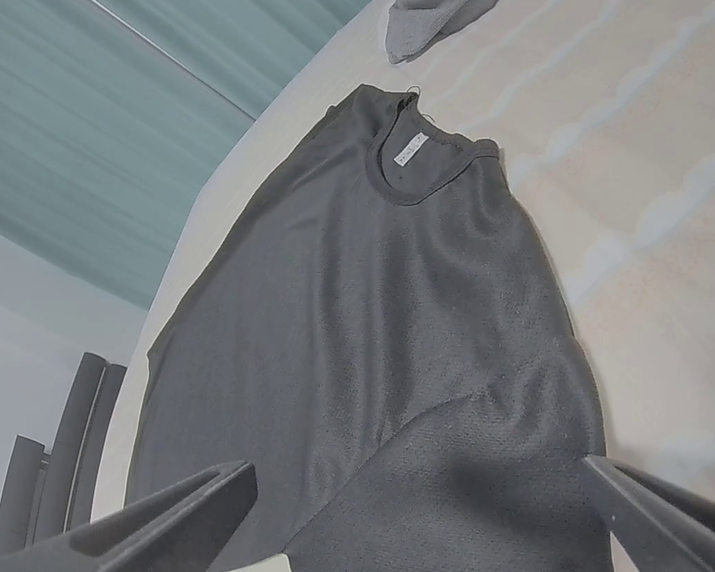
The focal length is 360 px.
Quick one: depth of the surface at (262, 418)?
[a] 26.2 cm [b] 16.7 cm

a

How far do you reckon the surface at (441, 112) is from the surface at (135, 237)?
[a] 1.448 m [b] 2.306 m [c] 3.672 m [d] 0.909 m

b

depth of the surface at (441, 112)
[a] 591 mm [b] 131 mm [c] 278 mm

c

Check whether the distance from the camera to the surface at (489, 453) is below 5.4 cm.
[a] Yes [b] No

b

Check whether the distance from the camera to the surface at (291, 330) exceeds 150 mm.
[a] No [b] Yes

b

